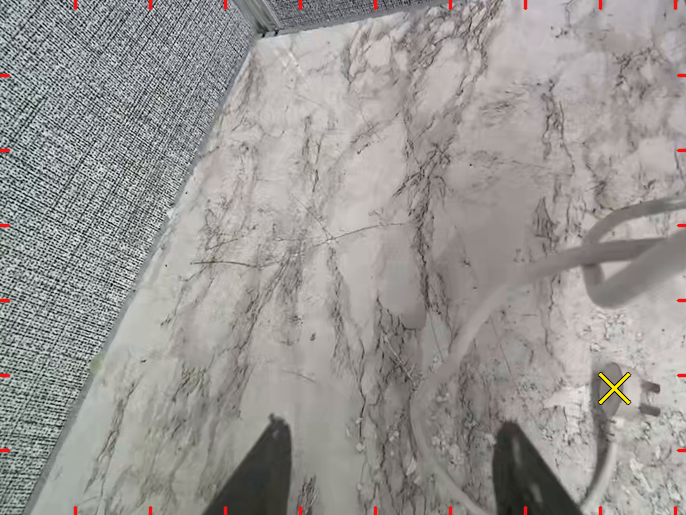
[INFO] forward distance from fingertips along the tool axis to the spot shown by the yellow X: 15.1 centimeters
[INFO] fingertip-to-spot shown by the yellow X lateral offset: 16.7 centimeters to the right
